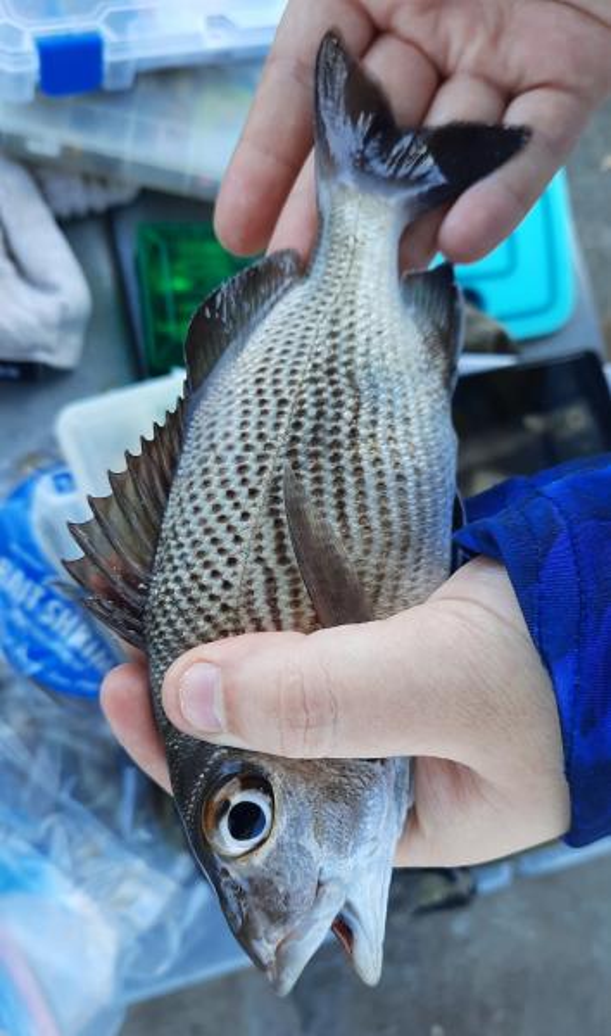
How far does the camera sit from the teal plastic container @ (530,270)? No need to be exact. The teal plastic container @ (530,270) sits about 0.46 m away.
